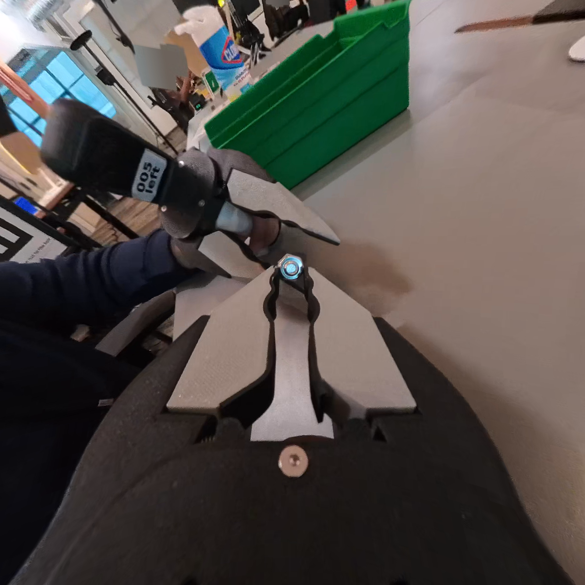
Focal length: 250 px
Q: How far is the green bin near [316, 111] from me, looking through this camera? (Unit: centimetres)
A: 30.4 cm
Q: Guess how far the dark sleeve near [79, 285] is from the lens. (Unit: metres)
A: 0.382 m
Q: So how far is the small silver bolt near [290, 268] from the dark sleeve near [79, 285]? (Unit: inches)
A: 16.2 in
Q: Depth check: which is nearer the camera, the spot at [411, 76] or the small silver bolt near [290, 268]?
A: the small silver bolt near [290, 268]
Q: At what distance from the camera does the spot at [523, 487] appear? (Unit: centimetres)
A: 11.2 cm
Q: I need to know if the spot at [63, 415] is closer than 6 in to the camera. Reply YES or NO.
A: NO
